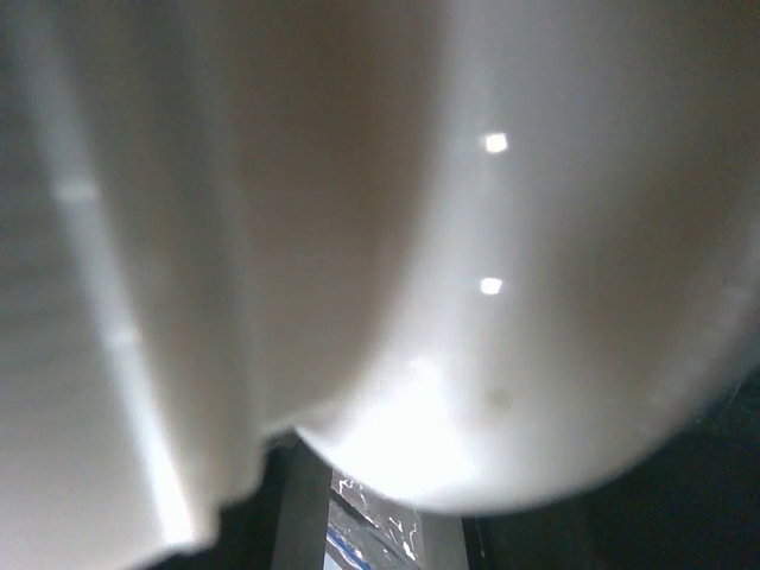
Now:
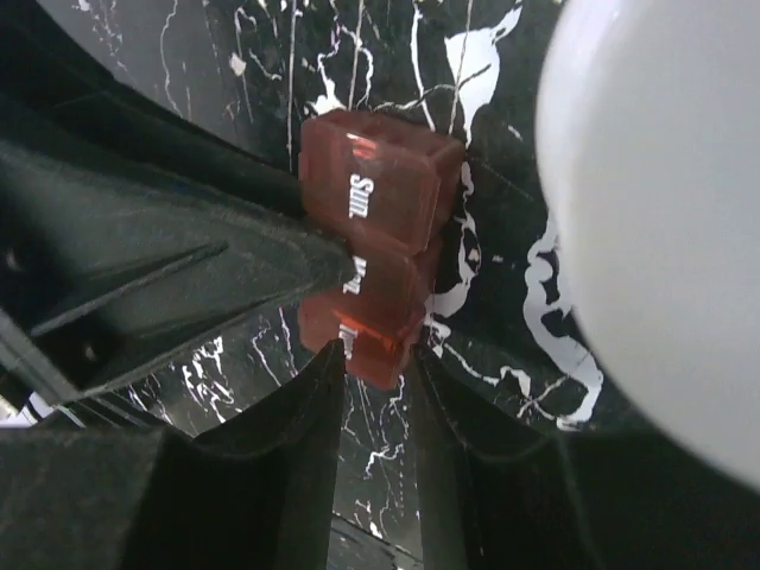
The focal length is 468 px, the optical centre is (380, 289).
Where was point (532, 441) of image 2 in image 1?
on the gripper
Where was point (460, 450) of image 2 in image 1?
on the gripper
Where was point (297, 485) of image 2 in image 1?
on the gripper
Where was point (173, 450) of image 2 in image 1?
on the gripper
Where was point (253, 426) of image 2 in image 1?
on the gripper
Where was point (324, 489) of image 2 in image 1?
on the gripper
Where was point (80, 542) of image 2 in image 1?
on the gripper
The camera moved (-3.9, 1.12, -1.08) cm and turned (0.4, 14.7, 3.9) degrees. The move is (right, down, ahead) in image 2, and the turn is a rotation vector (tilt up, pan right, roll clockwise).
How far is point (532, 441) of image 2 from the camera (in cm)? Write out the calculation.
In image 1: it moves with the camera, so can't triangulate
Depth ≈ 7.2 cm
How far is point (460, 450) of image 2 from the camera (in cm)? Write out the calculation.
In image 1: it moves with the camera, so can't triangulate
Depth ≈ 6.4 cm
